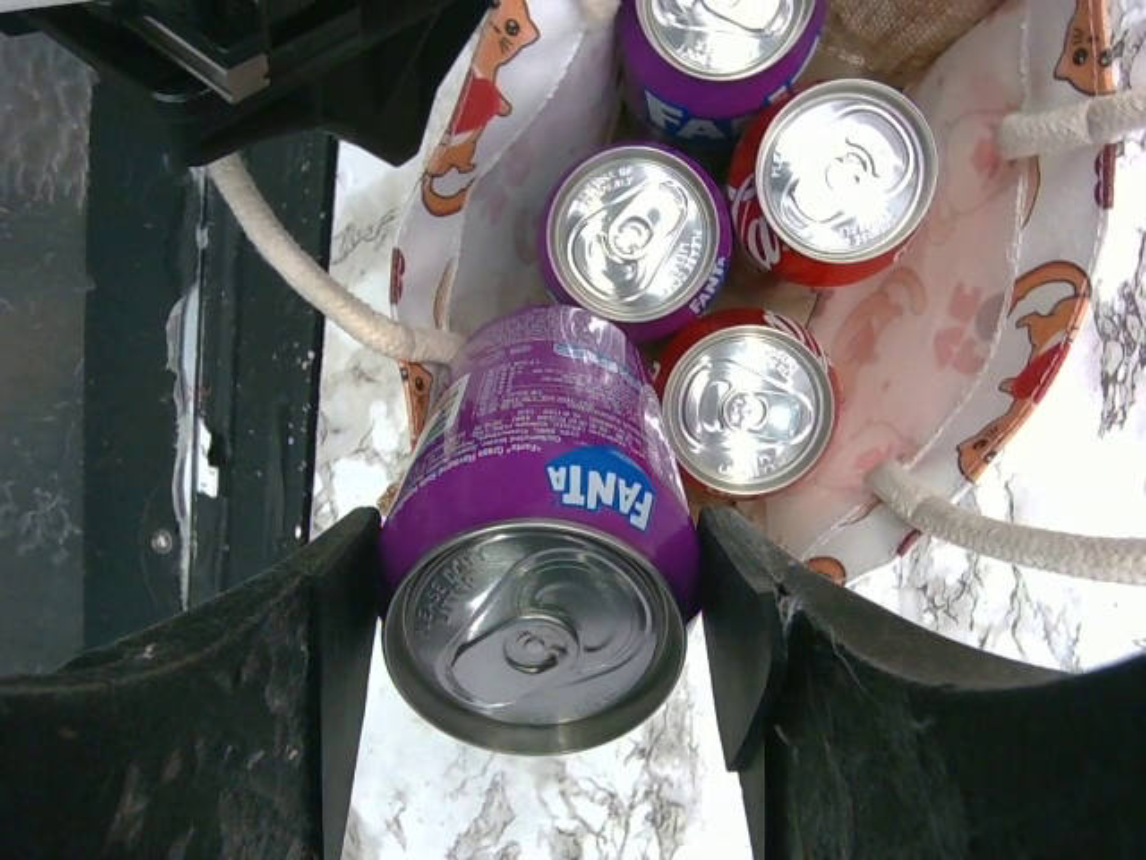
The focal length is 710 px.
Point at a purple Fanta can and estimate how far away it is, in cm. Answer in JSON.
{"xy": [543, 554], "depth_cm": 11.6}
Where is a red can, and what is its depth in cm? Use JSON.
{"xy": [833, 174], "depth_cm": 21.0}
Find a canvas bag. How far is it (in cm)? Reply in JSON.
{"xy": [985, 300], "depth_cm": 22.0}
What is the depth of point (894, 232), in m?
0.211
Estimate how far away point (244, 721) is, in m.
0.075
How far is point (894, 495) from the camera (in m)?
0.208
